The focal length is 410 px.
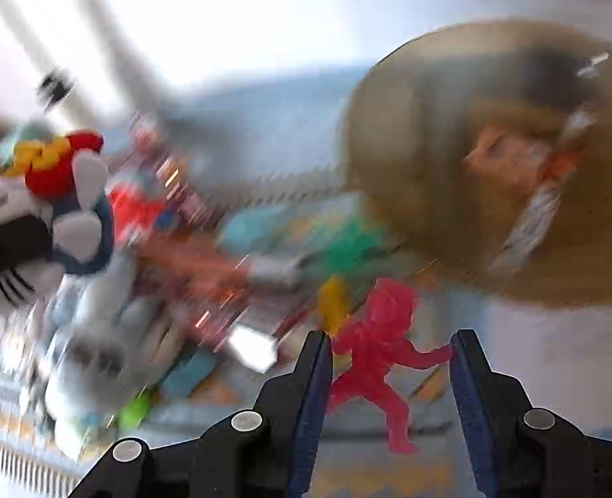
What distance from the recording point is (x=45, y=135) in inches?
19.99

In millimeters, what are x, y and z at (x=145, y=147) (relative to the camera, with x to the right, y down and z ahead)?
(-163, -96, 375)

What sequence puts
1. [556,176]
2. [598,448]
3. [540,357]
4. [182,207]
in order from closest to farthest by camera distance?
[598,448] < [540,357] < [556,176] < [182,207]

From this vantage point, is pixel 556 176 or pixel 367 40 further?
pixel 367 40

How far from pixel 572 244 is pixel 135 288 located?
31.9 cm

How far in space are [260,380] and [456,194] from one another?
0.196 meters

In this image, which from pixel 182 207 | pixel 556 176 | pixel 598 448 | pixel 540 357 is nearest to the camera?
pixel 598 448

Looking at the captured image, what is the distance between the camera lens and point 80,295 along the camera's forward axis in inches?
11.30

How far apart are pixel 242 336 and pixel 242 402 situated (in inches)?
1.97

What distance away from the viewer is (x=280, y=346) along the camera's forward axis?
0.252 meters

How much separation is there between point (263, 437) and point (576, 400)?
8.70 inches

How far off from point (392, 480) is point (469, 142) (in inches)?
10.26

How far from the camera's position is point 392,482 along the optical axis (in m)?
0.216

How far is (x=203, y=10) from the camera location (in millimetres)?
360

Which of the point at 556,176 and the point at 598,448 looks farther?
the point at 556,176

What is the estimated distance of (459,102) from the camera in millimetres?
315

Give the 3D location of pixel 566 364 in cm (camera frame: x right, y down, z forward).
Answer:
(16.1, 7.6, 21.3)

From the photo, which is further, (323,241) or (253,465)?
(323,241)

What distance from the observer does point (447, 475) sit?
8.15 inches

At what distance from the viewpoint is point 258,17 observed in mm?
367

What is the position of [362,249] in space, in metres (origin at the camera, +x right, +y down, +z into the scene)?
(0.041, 0.001, 0.296)

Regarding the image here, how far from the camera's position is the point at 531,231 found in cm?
23.2

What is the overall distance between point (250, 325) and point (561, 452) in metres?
0.225
